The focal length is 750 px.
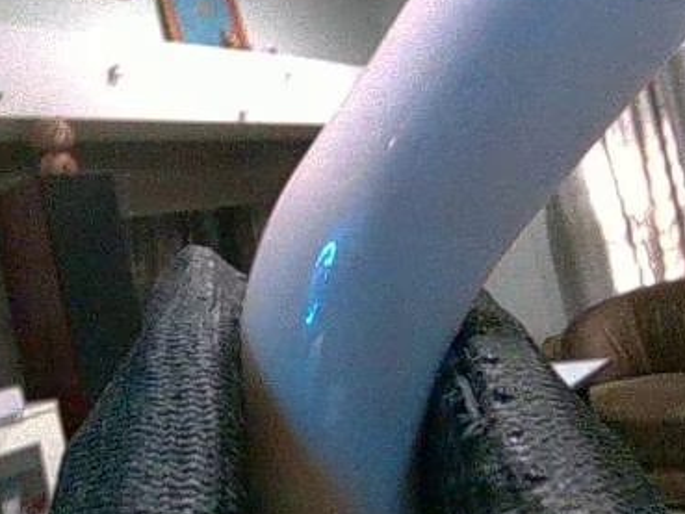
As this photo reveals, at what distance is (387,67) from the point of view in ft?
0.250

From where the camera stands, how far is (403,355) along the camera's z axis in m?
0.072

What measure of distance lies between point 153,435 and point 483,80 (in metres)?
0.043

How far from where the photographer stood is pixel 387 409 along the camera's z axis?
72 mm

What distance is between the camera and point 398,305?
7.2 centimetres

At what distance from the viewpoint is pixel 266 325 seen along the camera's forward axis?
0.074 meters

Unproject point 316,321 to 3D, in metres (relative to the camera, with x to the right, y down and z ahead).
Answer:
(-0.003, 0.006, 0.072)

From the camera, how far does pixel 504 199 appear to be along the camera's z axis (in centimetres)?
7.4

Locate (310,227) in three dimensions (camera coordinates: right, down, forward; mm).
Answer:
(-3, -3, 74)

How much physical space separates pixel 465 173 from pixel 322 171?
0.014m

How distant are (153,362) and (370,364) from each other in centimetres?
2.0

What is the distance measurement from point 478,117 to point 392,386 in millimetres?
26

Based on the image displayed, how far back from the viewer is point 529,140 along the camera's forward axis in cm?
7.3

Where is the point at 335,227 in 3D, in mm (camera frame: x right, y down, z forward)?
(-1, -3, 72)

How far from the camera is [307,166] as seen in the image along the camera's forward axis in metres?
0.079

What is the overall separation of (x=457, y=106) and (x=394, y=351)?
23 millimetres

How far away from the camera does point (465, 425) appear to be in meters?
0.067
